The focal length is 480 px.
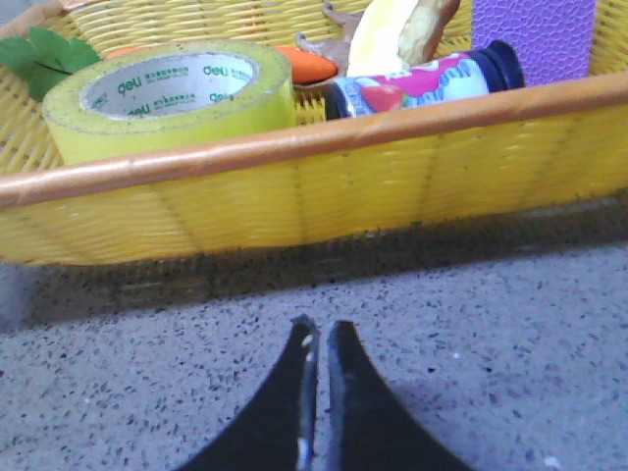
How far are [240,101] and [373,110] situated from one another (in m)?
0.05

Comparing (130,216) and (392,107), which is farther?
(392,107)

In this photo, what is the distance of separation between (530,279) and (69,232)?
16.5cm

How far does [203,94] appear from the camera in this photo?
0.27 meters

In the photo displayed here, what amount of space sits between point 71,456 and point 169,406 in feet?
0.10

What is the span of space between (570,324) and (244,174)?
0.12 m

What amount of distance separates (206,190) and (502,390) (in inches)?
4.29

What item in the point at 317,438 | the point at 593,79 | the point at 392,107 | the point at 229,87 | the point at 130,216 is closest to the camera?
the point at 317,438

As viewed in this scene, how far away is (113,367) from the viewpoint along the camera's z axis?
0.17 meters

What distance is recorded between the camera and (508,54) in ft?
0.68

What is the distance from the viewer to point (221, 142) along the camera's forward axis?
13.7 centimetres

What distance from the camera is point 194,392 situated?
156mm

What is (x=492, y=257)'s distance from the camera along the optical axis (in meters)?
0.19

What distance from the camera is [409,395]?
0.15m

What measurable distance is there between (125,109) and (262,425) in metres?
0.22

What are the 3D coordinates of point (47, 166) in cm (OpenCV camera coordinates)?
(-14.3, -3.1, 25.7)

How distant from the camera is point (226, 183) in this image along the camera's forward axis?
0.15 metres

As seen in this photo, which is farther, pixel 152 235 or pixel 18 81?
pixel 18 81

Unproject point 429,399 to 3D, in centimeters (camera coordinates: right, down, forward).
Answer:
(3.4, 5.3, 14.6)

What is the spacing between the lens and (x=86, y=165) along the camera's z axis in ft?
0.45

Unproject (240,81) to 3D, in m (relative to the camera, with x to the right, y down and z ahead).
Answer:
(-0.040, -0.074, 0.250)

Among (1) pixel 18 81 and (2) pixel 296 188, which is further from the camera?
(1) pixel 18 81

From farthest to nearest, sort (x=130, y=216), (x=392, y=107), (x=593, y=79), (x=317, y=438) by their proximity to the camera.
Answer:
(x=392, y=107) > (x=130, y=216) > (x=593, y=79) > (x=317, y=438)
